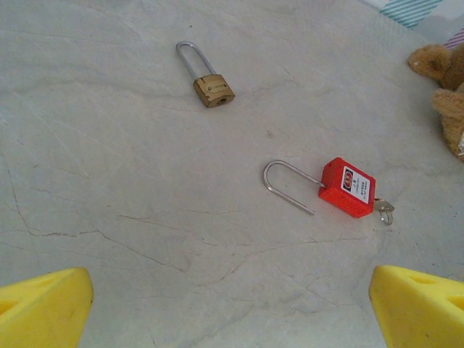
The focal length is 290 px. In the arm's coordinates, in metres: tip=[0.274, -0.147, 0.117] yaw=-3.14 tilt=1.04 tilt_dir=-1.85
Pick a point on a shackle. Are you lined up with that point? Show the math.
Shackle: at (181, 43)
Going straight down, the gripper lands at: (160, 308)
Error right in the image ≈ -0.009 m (measured in the arm's xy plane; from this camera angle, the point appears right of the landing spot)
Error up in the image ≈ 0.228 m
Image right, in the arm's axes = (cos(yaw), sin(yaw)) = (cos(-3.14), sin(-3.14)) = (-1.000, -0.002)
Image up, in the arm's axes = (-sin(yaw), cos(yaw)) = (0.002, -1.000)
Move = error right × image right + error up × image up = -0.009 × (-1.000, -0.002) + 0.228 × (0.002, -1.000) = (0.009, -0.228) m
New position = tip + move = (0.274, -0.147) + (0.009, -0.228) = (0.283, -0.375) m
Length of the move = √(0.009² + (-0.228)²) = 0.228 m
Lined up (within 0.02 m)? 0.228 ≥ 0.02, so no
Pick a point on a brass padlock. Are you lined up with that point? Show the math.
Brass padlock: at (214, 92)
Going straight down, the gripper lands at: (160, 308)
Error right in the image ≈ 0.024 m
Error up in the image ≈ 0.170 m
Image right, in the arm's axes = (cos(yaw), sin(yaw)) = (cos(-3.14), sin(-3.14)) = (-1.000, -0.002)
Image up, in the arm's axes = (-sin(yaw), cos(yaw)) = (0.002, -1.000)
Move = error right × image right + error up × image up = 0.024 × (-1.000, -0.002) + 0.170 × (0.002, -1.000) = (-0.024, -0.170) m
New position = tip + move = (0.274, -0.147) + (-0.024, -0.170) = (0.250, -0.317) m
Length of the move = √((-0.024)² + (-0.170)²) = 0.172 m
Lined up (within 0.02 m)? 0.172 ≥ 0.02, so no
